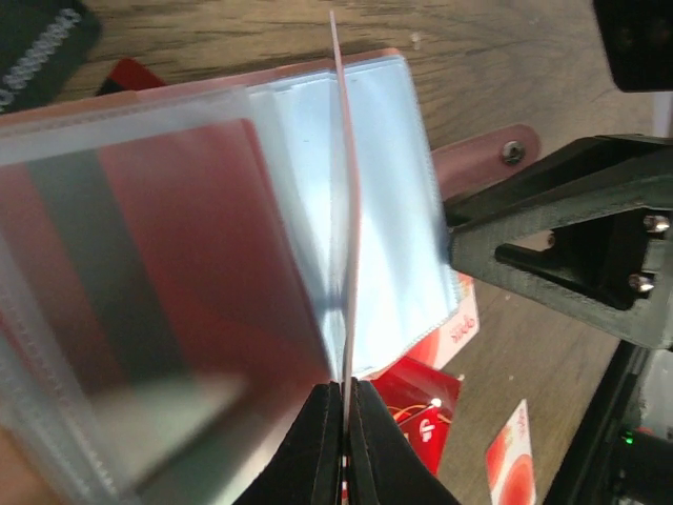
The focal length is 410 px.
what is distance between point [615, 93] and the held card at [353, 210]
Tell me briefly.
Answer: Looks like 36.9 centimetres.
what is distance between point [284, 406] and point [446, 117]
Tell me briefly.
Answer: Looks like 13.6 centimetres.
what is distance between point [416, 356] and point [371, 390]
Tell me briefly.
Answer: Looks like 9.1 centimetres.
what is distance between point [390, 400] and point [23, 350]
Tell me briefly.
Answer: Looks like 11.8 centimetres.
